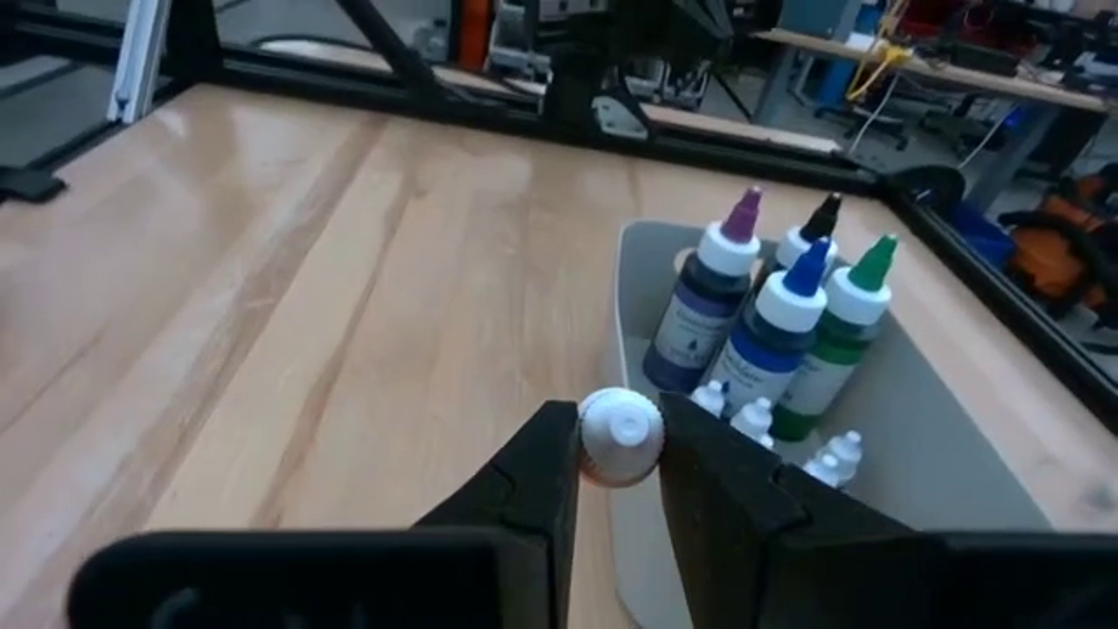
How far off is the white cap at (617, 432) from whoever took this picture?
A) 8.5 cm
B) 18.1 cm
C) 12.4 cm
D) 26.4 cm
A
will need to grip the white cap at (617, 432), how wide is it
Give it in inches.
0.5 in
